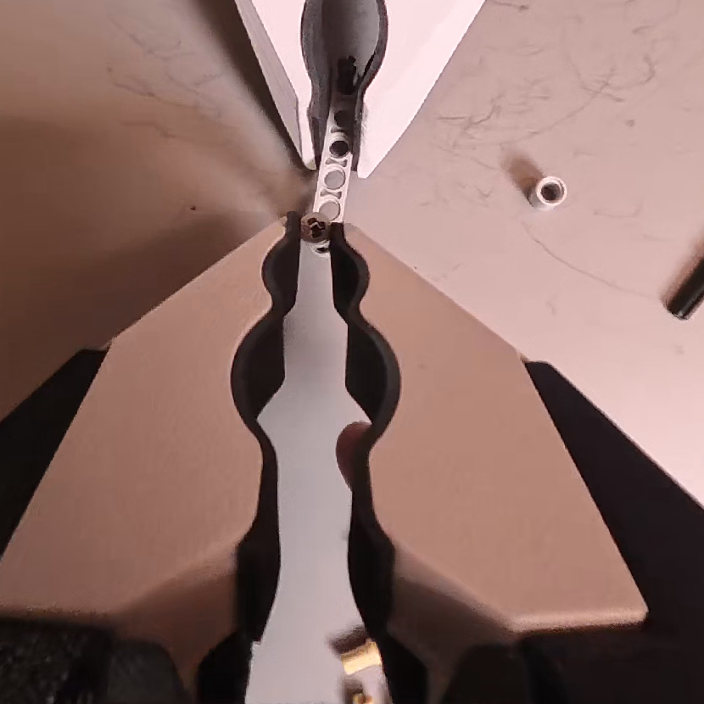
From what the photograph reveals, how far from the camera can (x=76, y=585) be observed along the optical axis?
0.220ft

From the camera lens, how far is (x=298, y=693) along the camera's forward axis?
0.181 m

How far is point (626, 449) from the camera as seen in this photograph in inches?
3.31

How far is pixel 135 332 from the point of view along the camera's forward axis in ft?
0.322

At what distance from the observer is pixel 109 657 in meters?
0.062

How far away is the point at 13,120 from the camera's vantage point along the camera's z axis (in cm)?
17.9
